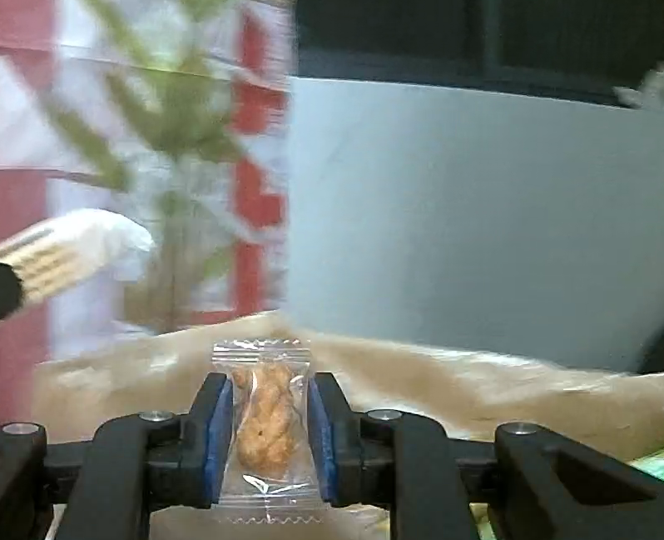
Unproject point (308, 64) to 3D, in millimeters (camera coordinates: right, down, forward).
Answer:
(-44, -415, 1217)

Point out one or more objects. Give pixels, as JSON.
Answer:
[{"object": "small clear-wrapped snack", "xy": [263, 422]}]

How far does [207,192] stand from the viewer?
2.594 feet

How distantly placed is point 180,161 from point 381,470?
70.5 centimetres

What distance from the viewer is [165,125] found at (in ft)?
2.37

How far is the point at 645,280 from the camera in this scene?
4.677 feet

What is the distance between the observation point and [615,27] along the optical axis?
147.3 cm

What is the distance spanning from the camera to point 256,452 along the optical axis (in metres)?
0.12

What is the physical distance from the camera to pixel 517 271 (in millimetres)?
1339

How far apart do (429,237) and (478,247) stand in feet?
0.39

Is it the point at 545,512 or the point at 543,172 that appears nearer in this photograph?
the point at 545,512

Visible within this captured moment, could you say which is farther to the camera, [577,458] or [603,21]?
[603,21]

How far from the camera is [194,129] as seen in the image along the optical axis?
0.76 meters

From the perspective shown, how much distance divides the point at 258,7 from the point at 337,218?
19.35 inches

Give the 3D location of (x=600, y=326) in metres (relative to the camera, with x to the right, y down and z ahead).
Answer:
(0.653, 0.141, 1.410)

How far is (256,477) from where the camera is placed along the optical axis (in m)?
0.12

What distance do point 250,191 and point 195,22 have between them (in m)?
0.24

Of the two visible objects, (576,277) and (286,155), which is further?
(576,277)
